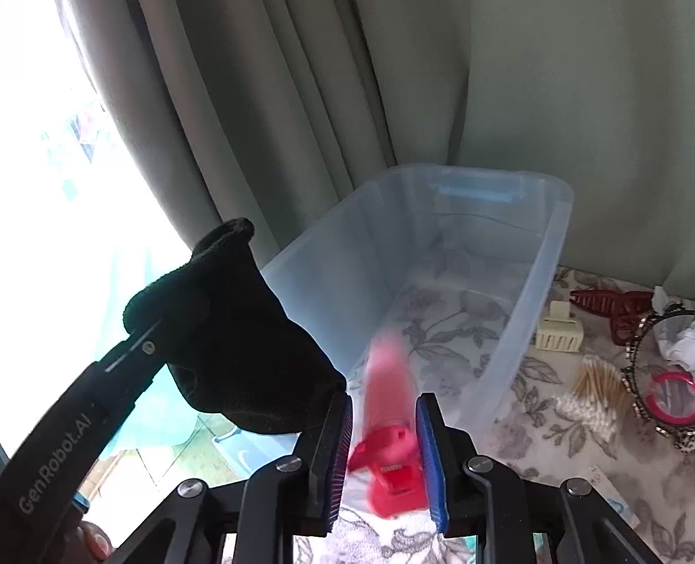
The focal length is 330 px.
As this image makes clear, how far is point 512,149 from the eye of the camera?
29.8cm

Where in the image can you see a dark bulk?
(235, 334)

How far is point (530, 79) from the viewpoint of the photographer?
0.23 meters

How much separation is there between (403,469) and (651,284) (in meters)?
0.39

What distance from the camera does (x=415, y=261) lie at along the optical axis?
0.40 meters

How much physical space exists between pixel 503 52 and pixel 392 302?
308 millimetres

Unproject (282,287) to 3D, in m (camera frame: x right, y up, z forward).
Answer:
(-0.054, -0.005, 0.273)

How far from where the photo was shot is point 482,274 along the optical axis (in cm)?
37.1

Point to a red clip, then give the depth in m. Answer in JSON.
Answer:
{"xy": [390, 452], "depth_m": 0.103}

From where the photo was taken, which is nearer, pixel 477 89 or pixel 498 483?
pixel 498 483

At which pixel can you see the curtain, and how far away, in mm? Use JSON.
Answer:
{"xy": [562, 72], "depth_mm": 211}

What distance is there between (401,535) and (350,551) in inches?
1.80

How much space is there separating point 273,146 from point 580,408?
0.38 metres

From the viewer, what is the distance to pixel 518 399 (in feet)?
0.86

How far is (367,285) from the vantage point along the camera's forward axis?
354mm

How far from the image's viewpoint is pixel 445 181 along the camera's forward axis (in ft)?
1.02

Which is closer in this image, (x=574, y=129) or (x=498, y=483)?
(x=498, y=483)

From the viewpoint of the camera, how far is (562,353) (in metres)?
0.28

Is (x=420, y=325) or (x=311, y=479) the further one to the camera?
(x=420, y=325)

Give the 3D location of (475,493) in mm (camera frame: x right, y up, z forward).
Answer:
(31, -52, 65)

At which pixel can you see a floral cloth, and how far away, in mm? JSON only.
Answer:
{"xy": [615, 479], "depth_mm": 165}
